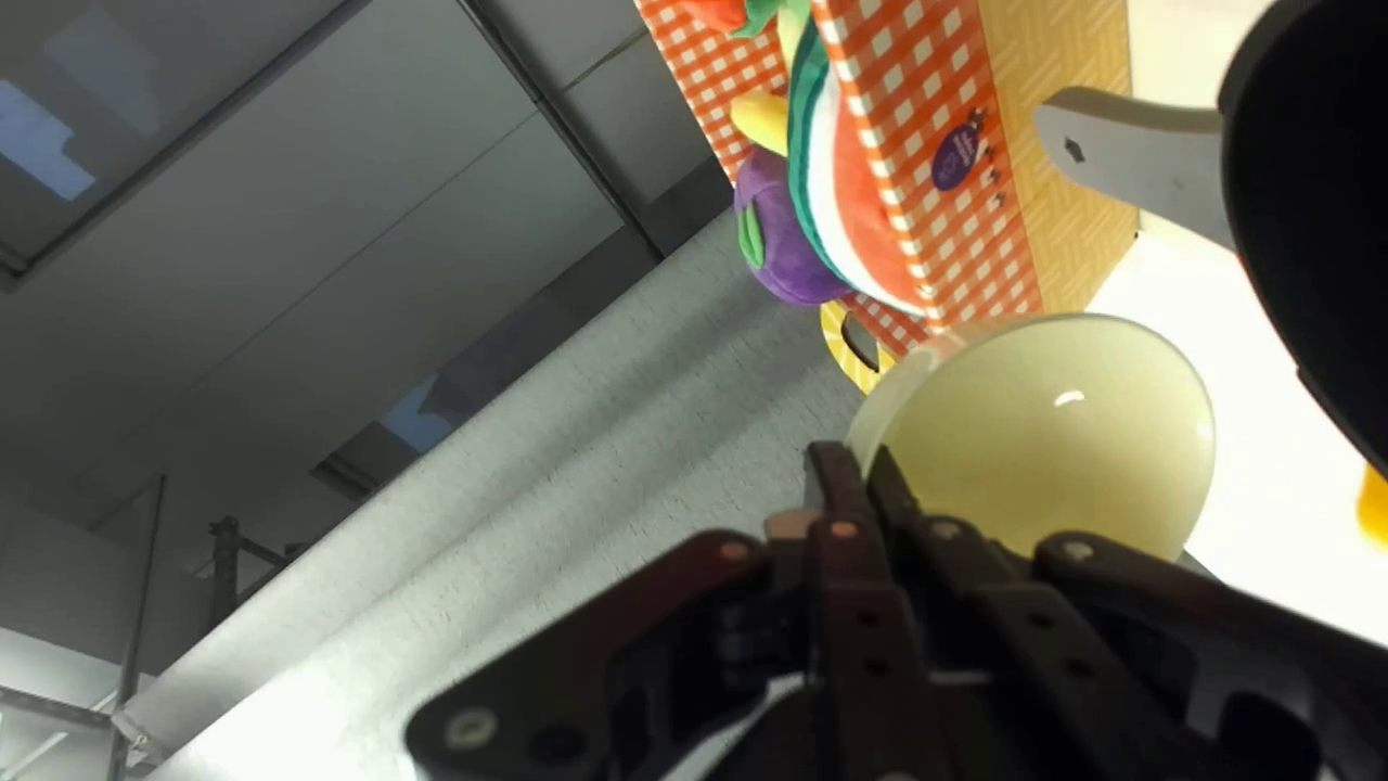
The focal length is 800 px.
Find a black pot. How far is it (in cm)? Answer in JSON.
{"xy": [1329, 205], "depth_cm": 13.9}
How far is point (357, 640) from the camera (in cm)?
152.4
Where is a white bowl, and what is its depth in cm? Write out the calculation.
Position in the image: (1062, 434)
Endpoints: (849, 431), (1216, 439)
Apparent size = sqrt((1216 - 849)^2 + (439 - 431)^2) = 367 px
Physical size ≈ 8.0 cm
Distance = focal length * physical size / apparent size = 800 * 8.0 / 367 = 17.4 cm
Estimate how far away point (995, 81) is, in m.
0.23
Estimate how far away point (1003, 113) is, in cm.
24.2
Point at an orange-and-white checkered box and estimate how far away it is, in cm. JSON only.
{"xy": [976, 243], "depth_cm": 25.9}
